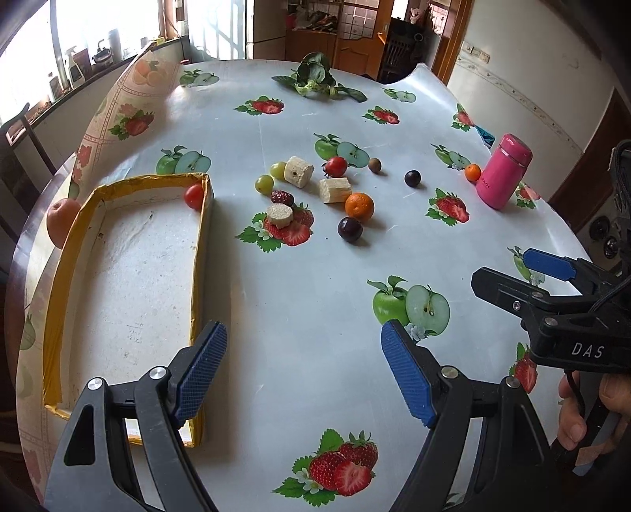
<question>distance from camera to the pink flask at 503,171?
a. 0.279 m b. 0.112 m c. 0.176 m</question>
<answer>a</answer>
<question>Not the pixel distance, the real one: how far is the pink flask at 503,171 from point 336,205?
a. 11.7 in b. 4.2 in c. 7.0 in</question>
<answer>a</answer>
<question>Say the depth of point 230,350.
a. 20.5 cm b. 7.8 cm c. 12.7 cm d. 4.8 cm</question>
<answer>a</answer>
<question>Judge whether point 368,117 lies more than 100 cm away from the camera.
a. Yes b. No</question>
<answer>b</answer>
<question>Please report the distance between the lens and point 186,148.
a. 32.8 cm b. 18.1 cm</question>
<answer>a</answer>
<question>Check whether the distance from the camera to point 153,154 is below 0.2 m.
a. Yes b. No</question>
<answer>b</answer>
